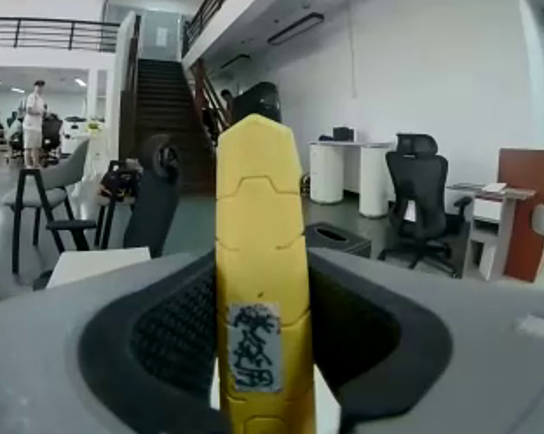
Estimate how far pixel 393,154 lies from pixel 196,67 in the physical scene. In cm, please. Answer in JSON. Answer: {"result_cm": 418.6}
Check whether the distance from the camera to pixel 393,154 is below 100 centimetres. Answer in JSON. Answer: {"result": false}
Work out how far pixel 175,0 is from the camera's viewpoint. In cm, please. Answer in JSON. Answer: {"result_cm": 501.9}
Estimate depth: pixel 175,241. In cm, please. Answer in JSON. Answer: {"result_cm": 211.8}
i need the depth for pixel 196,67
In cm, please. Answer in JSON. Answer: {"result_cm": 434.9}
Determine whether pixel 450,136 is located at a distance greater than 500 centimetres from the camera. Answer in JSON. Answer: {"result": false}
